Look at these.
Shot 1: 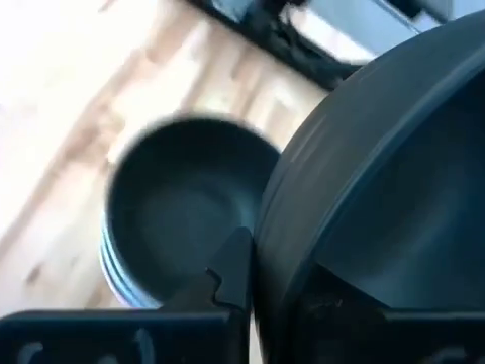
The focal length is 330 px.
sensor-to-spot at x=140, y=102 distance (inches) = 18
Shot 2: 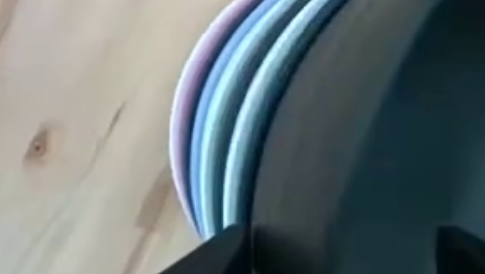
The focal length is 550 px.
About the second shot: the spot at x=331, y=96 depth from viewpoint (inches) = 4
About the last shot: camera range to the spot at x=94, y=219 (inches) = 12
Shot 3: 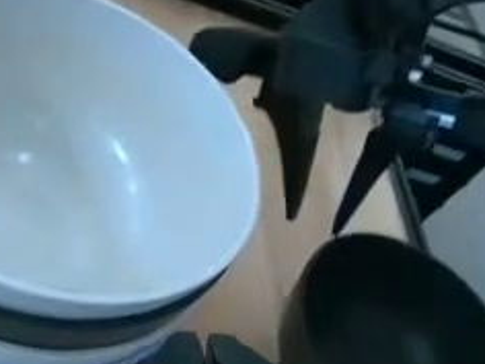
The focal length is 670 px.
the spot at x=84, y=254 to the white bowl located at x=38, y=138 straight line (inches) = 2
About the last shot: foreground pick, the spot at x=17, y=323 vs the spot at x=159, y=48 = spot at x=17, y=323
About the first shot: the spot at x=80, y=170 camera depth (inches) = 15
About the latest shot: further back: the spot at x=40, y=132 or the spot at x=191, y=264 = spot at x=40, y=132
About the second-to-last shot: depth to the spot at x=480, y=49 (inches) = 6
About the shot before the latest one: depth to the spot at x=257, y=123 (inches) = 5
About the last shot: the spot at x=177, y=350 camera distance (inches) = 4
